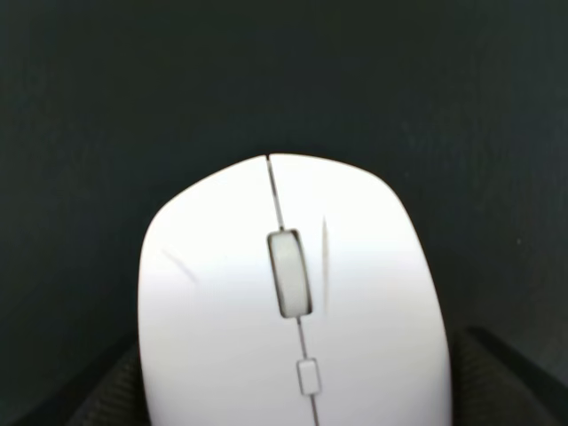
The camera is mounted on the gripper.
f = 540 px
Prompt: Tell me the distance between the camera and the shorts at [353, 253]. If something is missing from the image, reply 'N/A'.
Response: N/A

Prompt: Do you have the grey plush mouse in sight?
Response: no

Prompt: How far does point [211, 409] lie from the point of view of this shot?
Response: That's 9.3 cm.

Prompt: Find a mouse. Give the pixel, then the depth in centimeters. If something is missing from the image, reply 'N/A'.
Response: [289, 301], 9.5 cm

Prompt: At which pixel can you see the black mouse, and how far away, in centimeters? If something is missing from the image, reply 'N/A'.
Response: N/A

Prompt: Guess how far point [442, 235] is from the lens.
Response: It's roughly 11.7 cm from the lens.

